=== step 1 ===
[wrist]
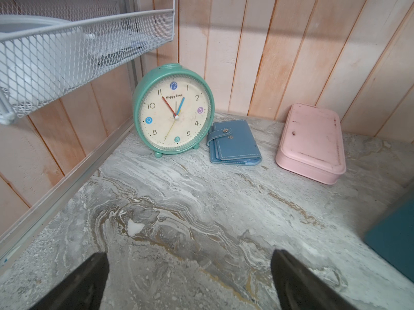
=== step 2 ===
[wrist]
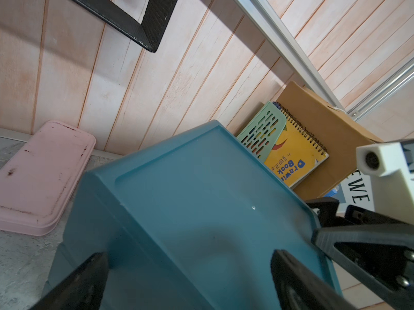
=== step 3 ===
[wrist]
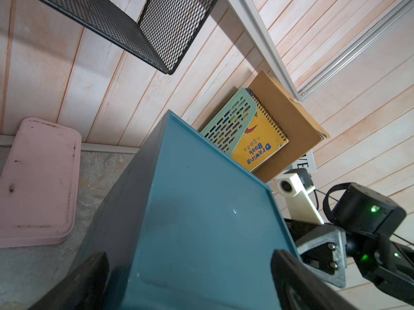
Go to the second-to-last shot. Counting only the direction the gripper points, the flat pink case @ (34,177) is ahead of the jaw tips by 6.0 in.
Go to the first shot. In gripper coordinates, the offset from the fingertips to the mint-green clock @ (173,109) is 0.9 in left, 1.2 in up and 7.9 in forward.
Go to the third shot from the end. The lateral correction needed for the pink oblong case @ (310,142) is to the right.
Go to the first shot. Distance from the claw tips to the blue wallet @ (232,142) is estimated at 9.1 in.
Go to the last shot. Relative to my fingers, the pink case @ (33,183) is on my left.
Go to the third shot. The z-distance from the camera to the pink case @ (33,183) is 9.8 in.
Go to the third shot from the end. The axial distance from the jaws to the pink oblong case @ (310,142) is 7.9 in.
